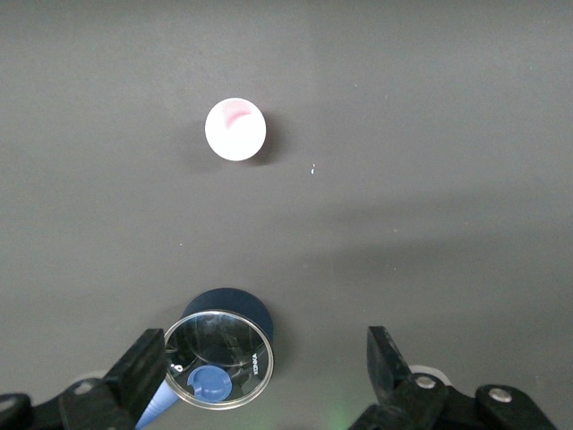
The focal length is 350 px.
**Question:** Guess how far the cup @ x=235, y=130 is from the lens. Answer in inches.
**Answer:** Its depth is about 18.7 inches.

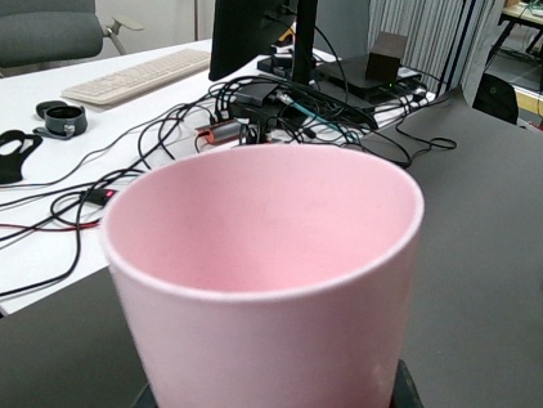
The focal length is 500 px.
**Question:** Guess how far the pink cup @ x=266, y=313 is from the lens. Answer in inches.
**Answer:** Its depth is about 3.2 inches.

